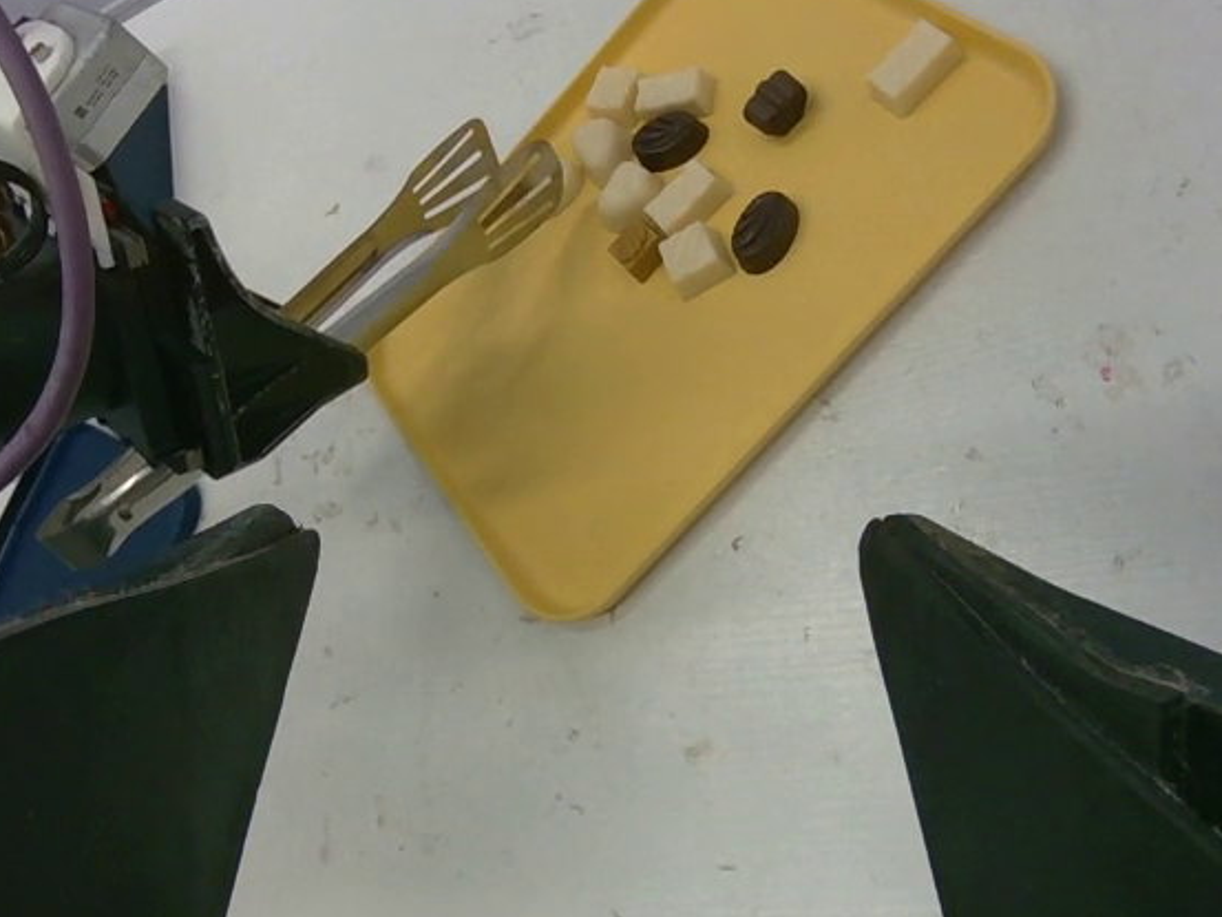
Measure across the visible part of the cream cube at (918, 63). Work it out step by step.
Actual size ~ 3.6 cm
Edge pixels: (882, 103), (945, 35)
Size in pixels = sqrt((945 - 882)**2 + (103 - 35)**2) = 93 px
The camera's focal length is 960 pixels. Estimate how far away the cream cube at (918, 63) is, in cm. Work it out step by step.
Distance = focal length * actual size / size in pixels = 960 * 3.6 / 93 = 37.2 cm
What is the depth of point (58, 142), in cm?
25.0
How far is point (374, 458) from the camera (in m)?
0.51
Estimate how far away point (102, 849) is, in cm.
8.9
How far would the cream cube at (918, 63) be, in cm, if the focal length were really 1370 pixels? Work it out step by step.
Distance = focal length * actual size / size in pixels = 1370 * 3.6 / 93 = 53.0 cm
